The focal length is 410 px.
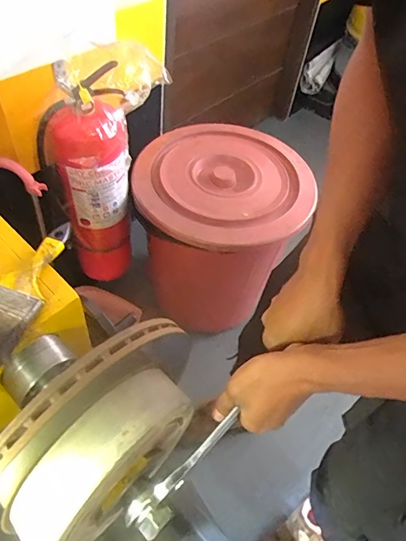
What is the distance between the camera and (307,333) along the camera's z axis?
45.4cm

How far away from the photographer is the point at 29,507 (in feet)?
1.370

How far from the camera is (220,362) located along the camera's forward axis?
1.325 m

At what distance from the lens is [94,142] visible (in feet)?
2.683

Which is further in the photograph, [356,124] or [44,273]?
[44,273]

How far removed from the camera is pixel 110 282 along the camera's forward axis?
132.3 cm

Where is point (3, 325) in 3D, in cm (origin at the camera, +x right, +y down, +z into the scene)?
(-23.7, 6.4, 48.0)

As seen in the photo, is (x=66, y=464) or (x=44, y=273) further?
(x=44, y=273)

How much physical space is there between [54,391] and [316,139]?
2.303 meters

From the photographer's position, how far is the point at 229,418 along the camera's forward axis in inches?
18.94

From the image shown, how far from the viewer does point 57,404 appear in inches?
14.80

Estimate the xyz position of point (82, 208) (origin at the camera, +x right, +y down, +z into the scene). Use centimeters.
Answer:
(-29.3, -15.2, 96.7)

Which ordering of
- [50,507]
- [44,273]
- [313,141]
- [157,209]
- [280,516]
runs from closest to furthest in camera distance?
[50,507] < [44,273] < [157,209] < [280,516] < [313,141]

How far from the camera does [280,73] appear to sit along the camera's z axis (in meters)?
1.997

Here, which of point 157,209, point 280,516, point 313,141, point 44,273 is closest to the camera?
point 44,273

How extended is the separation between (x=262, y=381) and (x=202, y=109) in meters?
1.483

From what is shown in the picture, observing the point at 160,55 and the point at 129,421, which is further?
the point at 160,55

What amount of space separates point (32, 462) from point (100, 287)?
93.0 cm

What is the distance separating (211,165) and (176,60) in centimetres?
53.4

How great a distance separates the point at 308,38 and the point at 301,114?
17.74 inches

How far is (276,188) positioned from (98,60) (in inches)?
21.27

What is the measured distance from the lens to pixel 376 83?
395 millimetres

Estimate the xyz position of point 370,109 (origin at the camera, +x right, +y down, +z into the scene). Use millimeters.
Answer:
(163, -159, 400)
